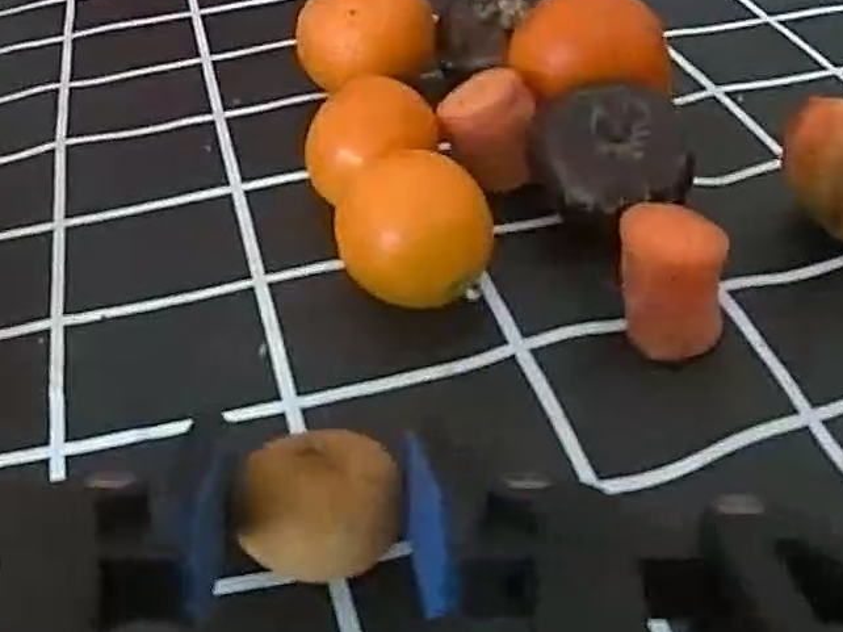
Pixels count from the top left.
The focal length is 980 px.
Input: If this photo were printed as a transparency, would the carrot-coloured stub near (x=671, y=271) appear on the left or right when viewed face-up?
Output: right
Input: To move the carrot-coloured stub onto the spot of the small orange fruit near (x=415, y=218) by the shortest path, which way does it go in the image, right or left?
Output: left
